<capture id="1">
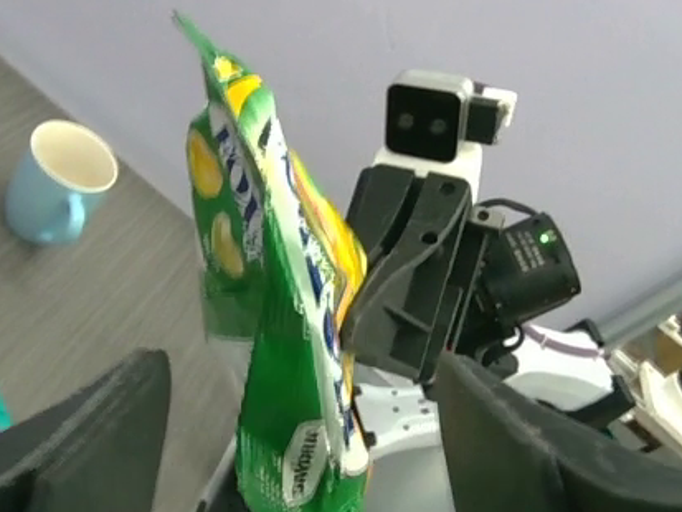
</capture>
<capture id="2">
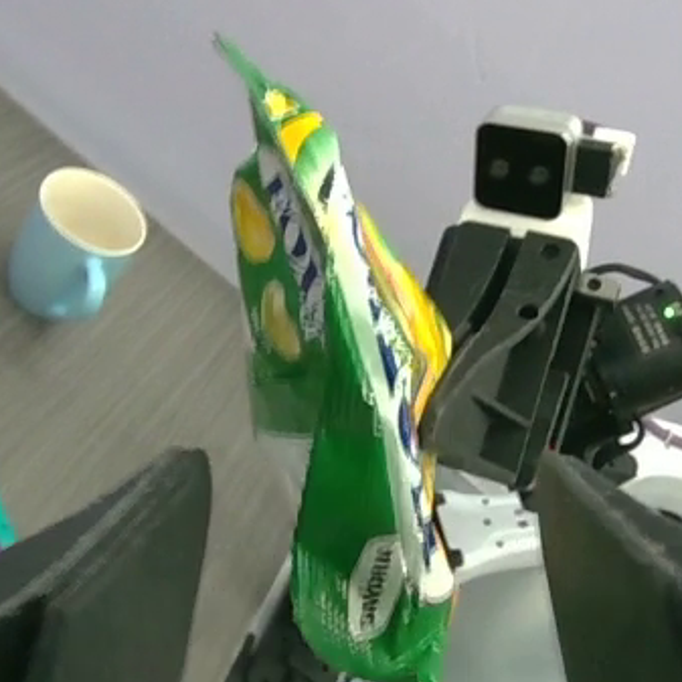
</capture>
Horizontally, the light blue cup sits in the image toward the left.
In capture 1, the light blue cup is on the left.
